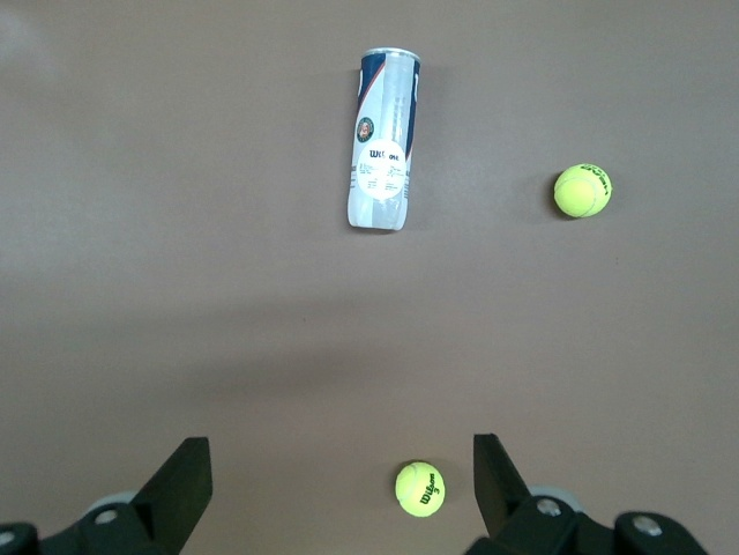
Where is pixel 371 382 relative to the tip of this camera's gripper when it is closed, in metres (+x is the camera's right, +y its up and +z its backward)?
(0.009, -0.086, -0.469)

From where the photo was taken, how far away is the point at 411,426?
63.8 centimetres

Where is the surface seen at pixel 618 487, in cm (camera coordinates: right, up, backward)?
(35.6, -30.1, -64.1)

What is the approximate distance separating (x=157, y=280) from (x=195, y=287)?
0.180 ft

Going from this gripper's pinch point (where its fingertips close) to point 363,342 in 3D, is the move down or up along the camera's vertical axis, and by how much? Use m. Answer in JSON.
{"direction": "down", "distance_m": 0.029}

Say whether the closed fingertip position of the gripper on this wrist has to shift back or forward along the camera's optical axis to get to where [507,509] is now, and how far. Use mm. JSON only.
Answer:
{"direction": "back", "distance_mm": 50}

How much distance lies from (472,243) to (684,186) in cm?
29.3

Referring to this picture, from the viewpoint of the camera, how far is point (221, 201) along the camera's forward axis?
61.1 centimetres

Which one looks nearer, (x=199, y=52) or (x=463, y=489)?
(x=199, y=52)

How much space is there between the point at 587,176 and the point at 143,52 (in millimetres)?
597

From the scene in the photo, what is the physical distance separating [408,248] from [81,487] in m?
0.60

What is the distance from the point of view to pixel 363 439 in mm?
642

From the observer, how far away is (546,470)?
0.64m

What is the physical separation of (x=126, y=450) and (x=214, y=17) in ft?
2.03

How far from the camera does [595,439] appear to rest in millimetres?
634

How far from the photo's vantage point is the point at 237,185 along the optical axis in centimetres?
60.9

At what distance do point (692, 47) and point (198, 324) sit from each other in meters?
0.76

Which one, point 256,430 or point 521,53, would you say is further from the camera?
point 256,430

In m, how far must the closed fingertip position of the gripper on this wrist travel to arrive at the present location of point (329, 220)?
0.47

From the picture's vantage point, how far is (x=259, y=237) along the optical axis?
0.61m

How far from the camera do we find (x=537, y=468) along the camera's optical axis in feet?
2.10

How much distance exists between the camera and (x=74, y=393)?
642mm

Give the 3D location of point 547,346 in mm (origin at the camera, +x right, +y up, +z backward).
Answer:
(245, -93, -622)

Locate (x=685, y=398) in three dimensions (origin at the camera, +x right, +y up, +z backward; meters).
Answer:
(0.442, -0.168, -0.625)
